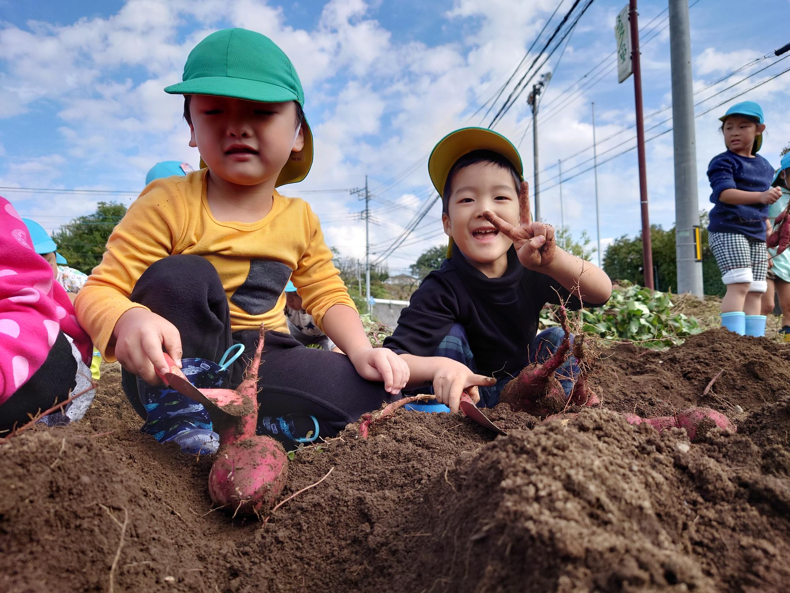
Q: I'm curious how long the pink sweet potato at [246, 455] is.
[A] 20.4 centimeters
[B] 42.5 centimeters
A: A
Q: is the yellow baseball cap at [463, 148] thinner than 34 centimeters across
[A] Yes
[B] No
A: A
Q: How wide is the pink sweet potato at [246, 455] where the fingers would close on it?
[A] 20.3 centimeters
[B] 33.5 centimeters
[C] 7.4 centimeters
[D] 12.3 centimeters
A: C
Q: Estimate the distance between the camera and the yellow baseball cap at [463, 148].
[A] 116.4 centimeters
[B] 255.1 centimeters
[C] 53.1 centimeters
A: A
Q: depth of the pink sweet potato at [246, 455]
[A] 18.4 centimeters
[B] 34.0 centimeters
[C] 62.9 centimeters
[D] 9.9 centimeters
A: C
